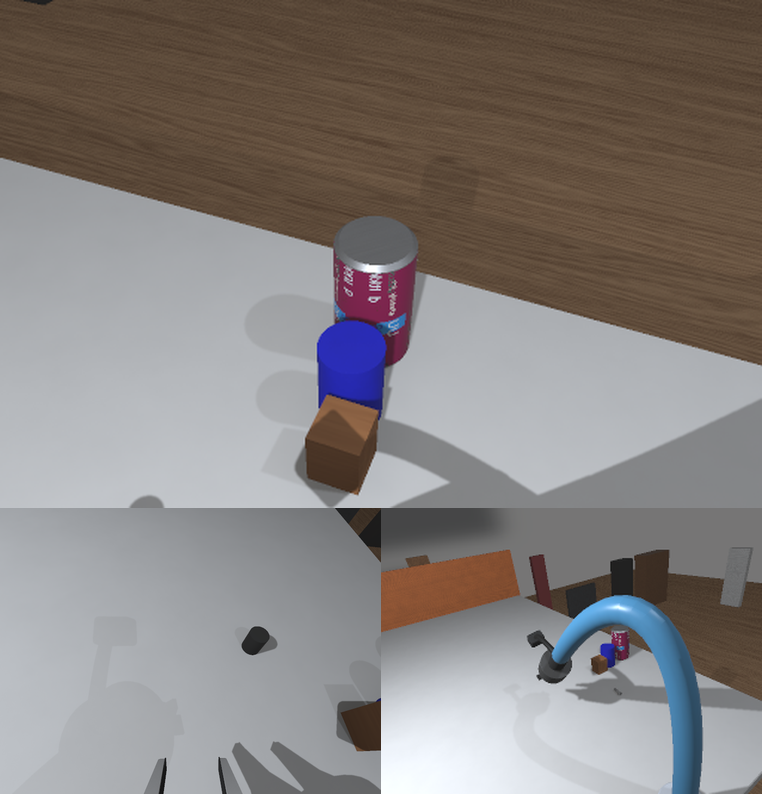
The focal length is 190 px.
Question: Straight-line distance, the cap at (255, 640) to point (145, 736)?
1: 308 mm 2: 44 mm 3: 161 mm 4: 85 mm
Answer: 3

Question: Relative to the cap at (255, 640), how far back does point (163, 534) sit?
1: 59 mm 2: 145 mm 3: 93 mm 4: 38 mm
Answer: 2

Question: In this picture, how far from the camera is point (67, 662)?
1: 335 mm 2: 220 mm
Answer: 2

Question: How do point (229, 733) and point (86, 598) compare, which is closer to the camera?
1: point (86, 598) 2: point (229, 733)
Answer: 2

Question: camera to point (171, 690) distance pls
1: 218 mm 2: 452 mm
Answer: 1

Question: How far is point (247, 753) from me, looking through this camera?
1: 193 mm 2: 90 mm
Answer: 1

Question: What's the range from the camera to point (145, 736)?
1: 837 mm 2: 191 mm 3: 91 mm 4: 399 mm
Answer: 2

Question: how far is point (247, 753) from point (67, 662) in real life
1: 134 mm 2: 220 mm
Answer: 2

